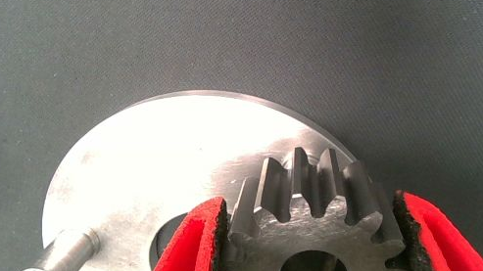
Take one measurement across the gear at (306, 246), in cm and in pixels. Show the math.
Actual size ≈ 3.8 cm
Endpoints: (226, 246), (404, 246)
Size in the image = 404 − 226 = 178 px
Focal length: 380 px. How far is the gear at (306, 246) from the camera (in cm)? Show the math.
Distance from the camera = focal length × actual size / size in the image = 380 × 3.8 / 178 = 8.1 cm
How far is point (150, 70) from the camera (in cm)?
12.7
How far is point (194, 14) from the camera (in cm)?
12.1
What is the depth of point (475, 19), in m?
0.12
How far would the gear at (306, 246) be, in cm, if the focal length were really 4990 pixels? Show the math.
Distance from the camera = focal length × actual size / size in the image = 4990 × 3.8 / 178 = 106.5 cm
